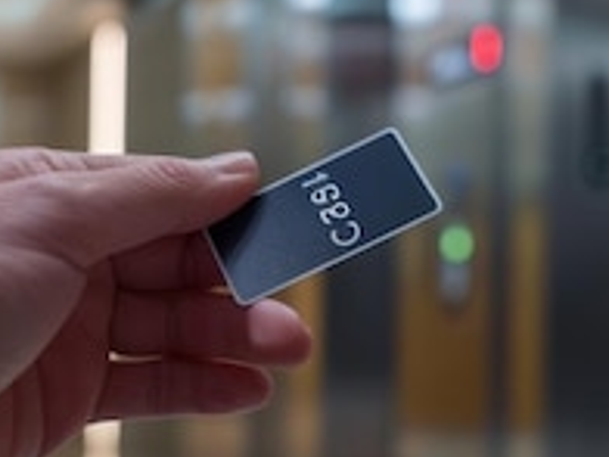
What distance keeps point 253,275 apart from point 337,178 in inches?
3.1

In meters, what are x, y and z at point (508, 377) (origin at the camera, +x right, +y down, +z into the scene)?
(0.67, 0.49, 4.21)

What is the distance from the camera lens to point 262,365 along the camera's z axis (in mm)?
1001

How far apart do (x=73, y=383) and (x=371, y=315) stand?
5.05m

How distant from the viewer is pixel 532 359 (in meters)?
4.07

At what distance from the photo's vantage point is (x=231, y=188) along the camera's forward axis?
783 millimetres

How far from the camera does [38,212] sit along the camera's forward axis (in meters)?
0.67

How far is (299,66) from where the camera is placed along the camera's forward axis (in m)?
6.10

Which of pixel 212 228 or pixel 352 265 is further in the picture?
pixel 352 265

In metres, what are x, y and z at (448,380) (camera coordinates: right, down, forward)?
(0.51, 0.54, 4.51)

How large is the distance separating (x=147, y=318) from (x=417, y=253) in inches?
153

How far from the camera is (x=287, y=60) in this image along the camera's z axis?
6.26 meters

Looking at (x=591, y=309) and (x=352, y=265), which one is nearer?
(x=591, y=309)

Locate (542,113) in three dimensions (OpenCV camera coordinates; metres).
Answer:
(0.74, -0.36, 4.05)

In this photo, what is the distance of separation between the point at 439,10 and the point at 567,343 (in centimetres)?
135

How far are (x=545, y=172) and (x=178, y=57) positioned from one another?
3732 mm

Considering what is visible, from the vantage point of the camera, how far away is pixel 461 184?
446 centimetres

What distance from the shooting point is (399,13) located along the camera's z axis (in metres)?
5.01

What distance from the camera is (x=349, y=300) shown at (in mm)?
5941

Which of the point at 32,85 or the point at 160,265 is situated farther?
the point at 32,85

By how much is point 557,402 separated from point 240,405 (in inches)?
123

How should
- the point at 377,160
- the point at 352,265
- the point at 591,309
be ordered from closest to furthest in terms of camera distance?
1. the point at 377,160
2. the point at 591,309
3. the point at 352,265

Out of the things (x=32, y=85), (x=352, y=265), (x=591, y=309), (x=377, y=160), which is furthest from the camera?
(x=32, y=85)
